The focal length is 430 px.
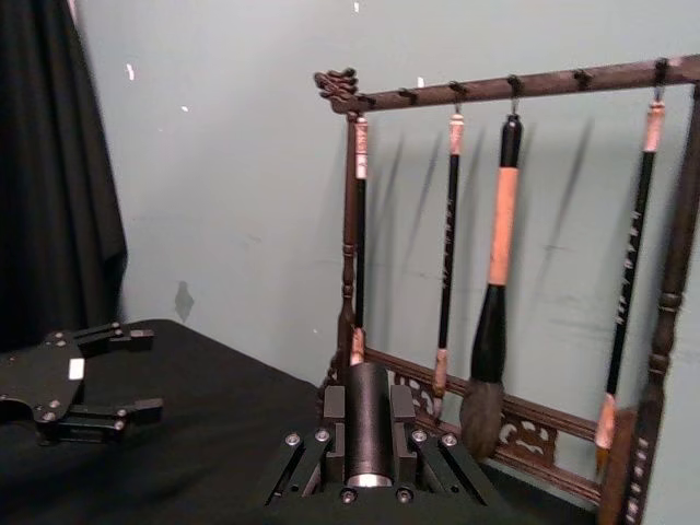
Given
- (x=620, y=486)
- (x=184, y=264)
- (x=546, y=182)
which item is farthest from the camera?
(x=184, y=264)

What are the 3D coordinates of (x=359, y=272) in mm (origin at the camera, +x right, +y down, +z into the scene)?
(10, 9, 382)

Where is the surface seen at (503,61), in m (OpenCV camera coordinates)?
(0.127, -0.163, 0.348)

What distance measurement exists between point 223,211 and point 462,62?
403 millimetres

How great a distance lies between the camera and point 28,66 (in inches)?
30.66

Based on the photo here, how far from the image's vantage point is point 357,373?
157mm

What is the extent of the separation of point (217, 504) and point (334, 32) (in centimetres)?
46.8

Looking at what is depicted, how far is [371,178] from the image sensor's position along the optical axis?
1.478 feet

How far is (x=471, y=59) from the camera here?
36.5 centimetres

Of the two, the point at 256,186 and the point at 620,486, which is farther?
the point at 256,186

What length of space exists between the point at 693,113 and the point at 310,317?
423mm

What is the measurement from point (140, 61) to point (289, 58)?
0.38 metres

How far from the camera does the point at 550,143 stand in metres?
0.33

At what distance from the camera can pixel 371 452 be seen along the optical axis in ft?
0.45

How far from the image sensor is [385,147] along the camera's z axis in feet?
1.42

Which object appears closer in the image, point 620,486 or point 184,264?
point 620,486

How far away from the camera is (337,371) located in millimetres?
422

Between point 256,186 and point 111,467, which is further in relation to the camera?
point 256,186

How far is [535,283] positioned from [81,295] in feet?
2.82

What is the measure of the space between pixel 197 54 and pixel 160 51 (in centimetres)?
11.1

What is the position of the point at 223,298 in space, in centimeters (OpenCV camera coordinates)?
(-19.4, 5.6, 67.6)

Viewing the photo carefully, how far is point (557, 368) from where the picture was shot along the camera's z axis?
0.35m

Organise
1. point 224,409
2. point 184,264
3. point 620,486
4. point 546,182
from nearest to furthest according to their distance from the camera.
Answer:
point 620,486 → point 546,182 → point 224,409 → point 184,264
